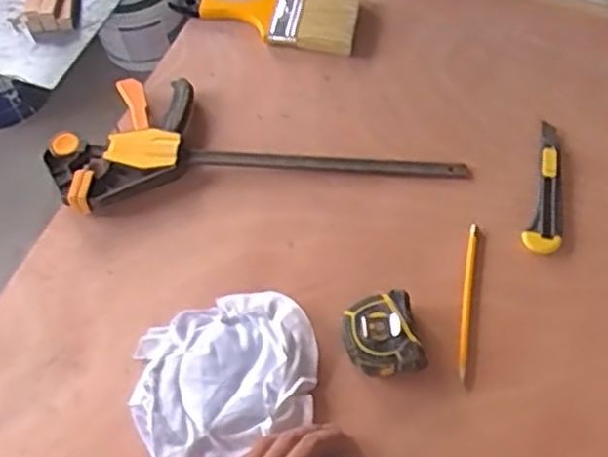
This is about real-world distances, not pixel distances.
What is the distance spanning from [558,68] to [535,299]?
308mm

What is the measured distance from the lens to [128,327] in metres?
0.712

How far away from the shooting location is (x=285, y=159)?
0.794 m

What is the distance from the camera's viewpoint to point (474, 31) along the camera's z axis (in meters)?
0.875

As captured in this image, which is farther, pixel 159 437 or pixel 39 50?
pixel 39 50

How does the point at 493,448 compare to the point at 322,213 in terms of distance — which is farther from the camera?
the point at 322,213

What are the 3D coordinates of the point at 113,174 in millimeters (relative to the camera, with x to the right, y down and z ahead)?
(-206, -60, 782)

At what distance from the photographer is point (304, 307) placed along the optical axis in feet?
2.324

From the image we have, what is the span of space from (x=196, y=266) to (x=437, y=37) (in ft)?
1.361

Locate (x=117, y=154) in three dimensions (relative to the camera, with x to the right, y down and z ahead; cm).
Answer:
(-20.6, -8.2, 79.5)

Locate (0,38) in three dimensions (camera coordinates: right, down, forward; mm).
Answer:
(-745, -468, 1760)

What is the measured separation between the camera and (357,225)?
0.748m

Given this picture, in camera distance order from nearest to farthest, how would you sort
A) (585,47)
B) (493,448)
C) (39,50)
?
(493,448) < (585,47) < (39,50)

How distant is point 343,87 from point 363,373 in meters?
0.352

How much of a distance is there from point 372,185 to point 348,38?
21.3 centimetres

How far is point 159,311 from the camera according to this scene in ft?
2.358

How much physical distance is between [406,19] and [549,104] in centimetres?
21.9

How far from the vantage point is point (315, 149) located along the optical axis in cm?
79.4

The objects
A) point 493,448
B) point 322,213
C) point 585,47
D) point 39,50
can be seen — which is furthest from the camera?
point 39,50

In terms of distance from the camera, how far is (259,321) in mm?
689

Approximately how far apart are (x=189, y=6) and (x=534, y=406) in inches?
25.61

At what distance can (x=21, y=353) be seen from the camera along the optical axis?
709 millimetres
